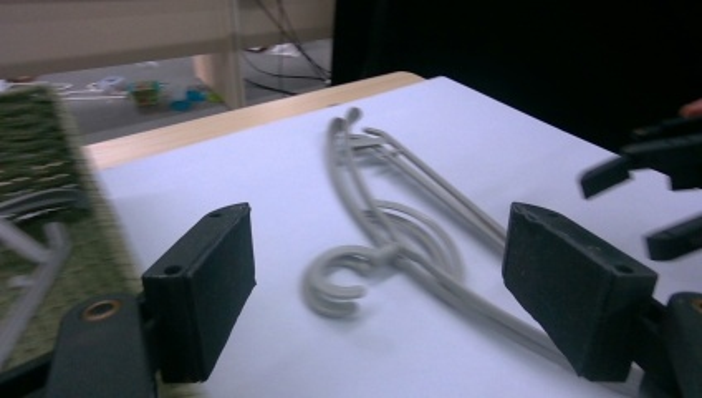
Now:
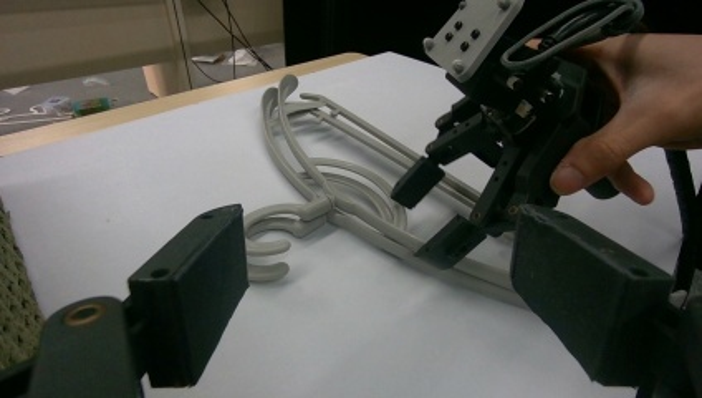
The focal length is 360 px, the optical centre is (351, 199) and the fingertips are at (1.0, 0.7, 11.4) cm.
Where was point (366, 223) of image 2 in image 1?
[427, 270]
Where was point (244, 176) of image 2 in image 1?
[314, 210]
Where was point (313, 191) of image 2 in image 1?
[377, 231]
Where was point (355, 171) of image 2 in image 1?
[415, 217]
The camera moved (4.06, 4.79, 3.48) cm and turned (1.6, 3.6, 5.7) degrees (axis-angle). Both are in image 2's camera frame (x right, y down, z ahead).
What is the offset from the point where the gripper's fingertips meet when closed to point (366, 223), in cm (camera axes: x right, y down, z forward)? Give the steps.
Same point in image 1: (427, 270)
Lens distortion: small
Without the rotation = (427, 270) rotated by (-1.6, -3.6, -5.7) degrees = (411, 273)
Disparity in y = 273 − 223 = 50 px
Pixels from centre = 273 − 199 = 74 px
Depth = (focal length × move down − pixels from centre × move ahead) ÷ disparity = (360 × 4.79 − 74 × 3.48) ÷ 50 = (1724.4 − 257.52) ÷ 50 = 1466.88 ÷ 50 = 29.3 cm
Right of the camera = (x − centre x) × depth ÷ focal length = (366 − 351) × 29.3 ÷ 360 = 1.2 cm
Down from the camera = (y − centre y) × depth ÷ focal length = (223 − 199) × 29.3 ÷ 360 = 2.0 cm
Offset = (right, down, depth) − fingertips = (1.2, 2.0, 29.3) − (1.0, 0.7, 11.4) = (0.2, 1.3, 17.9) cm
Would closing now pinch that exact spot? no
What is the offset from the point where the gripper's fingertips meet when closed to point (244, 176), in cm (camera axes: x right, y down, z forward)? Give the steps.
Same point in image 1: (314, 210)
Lens distortion: small
Without the rotation = (314, 210) rotated by (-1.6, -3.6, -5.7) degrees = (293, 225)
Disparity in x = 293 − 244 = 49 px
Pixels from centre = 293 − 351 = -58 px
Depth = (focal length × move right − pixels from centre × move ahead) ÷ disparity = (360 × 4.06 − (-58) × 3.48) ÷ 49 = (1461.6 − (-201.84)) ÷ 49 = 1663.44 ÷ 49 = 33.9 cm
Right of the camera = (x − centre x) × depth ÷ focal length = (244 − 351) × 33.9 ÷ 360 = -10.1 cm
Down from the camera = (y − centre y) × depth ÷ focal length = (176 − 199) × 33.9 ÷ 360 = -2.2 cm
Offset = (right, down, depth) − fingertips = (-10.1, -2.2, 33.9) − (1.0, 0.7, 11.4) = (-11.1, -2.9, 22.5) cm
Would closing now pinch that exact spot? no
